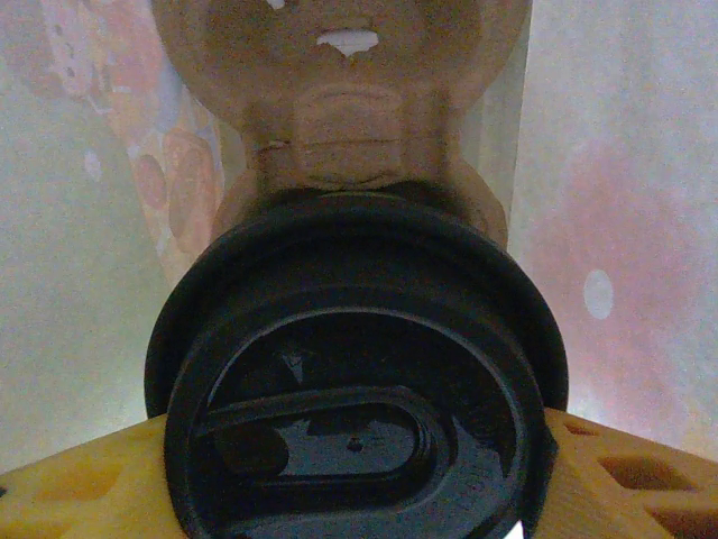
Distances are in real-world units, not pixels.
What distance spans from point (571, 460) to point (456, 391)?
2.1cm

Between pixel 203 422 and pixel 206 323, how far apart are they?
0.017 m

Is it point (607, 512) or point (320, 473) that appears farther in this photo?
point (320, 473)

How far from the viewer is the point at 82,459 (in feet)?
0.234

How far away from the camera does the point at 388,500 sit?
0.084 meters

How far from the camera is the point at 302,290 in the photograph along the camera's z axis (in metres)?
0.070

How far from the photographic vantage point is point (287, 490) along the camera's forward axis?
3.35 inches

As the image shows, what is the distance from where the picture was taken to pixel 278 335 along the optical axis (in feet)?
0.247

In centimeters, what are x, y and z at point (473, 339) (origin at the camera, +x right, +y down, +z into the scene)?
(2.0, 1.1, 7.3)

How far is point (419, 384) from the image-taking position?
77 millimetres

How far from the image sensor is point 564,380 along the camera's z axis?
3.74 inches

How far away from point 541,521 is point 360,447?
0.122 feet

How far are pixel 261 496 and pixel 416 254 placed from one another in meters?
0.055

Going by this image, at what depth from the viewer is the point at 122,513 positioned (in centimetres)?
6.3

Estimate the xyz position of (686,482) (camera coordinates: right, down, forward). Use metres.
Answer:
(0.050, 0.032, 0.065)
